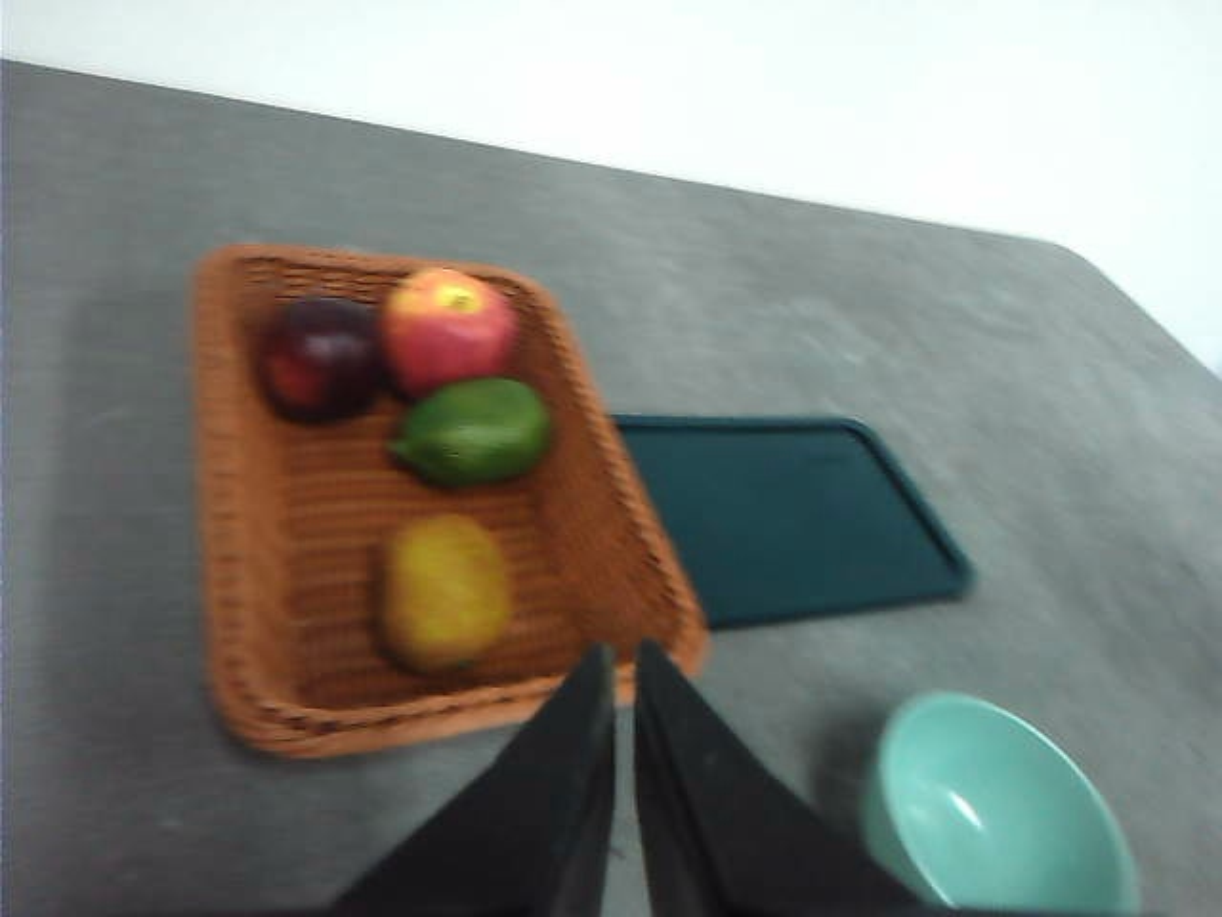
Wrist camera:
Considering the location of the yellowish fruit @ (442, 593), what displacement along the camera's left/right, up/down and forward/back would the dark tray @ (787, 516) need to reach it? (Unit: cm) A rough figure will do.

18 left, then 2 down, then 19 back

Do you think the yellowish fruit is too wide for the gripper fingers if they open to 2 cm?

Yes.

